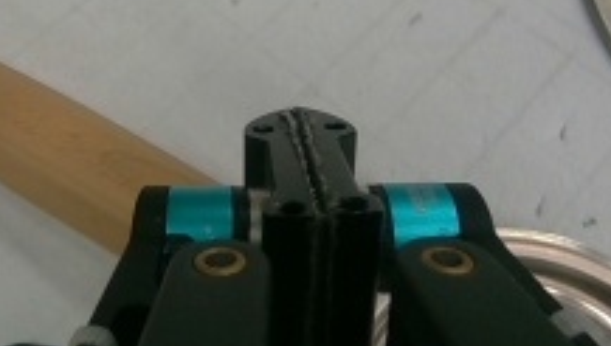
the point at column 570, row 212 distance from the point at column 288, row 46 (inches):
2.8
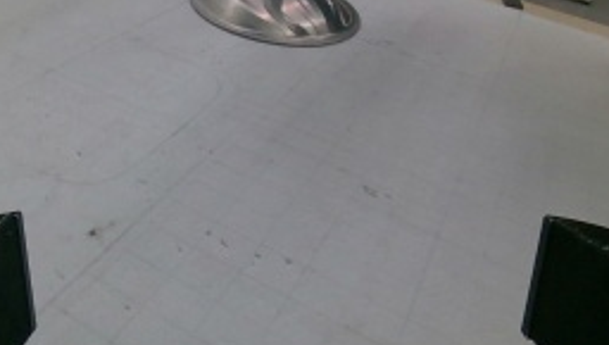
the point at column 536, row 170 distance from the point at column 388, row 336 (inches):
7.5
